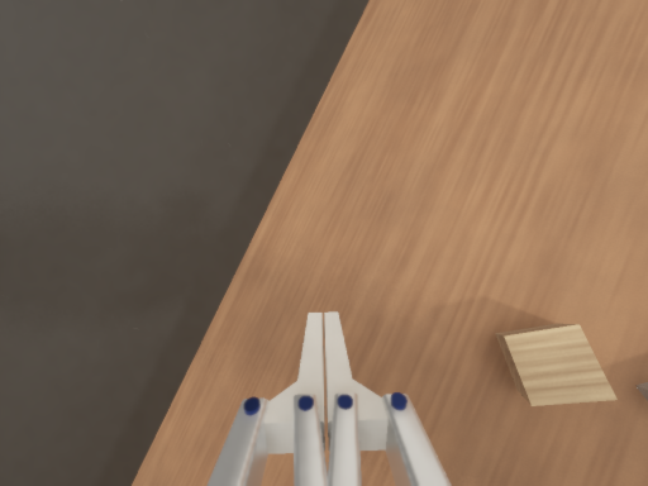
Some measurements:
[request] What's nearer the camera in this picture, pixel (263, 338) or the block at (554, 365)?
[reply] The block at (554, 365).
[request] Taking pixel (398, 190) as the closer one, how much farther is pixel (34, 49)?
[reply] 8.2 cm.
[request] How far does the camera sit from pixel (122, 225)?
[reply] 41.2 cm.
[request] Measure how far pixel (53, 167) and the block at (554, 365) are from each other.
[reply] 51.3 cm.
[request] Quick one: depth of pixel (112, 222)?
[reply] 39.9 cm.
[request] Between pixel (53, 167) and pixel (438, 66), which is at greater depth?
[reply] Pixel (53, 167).
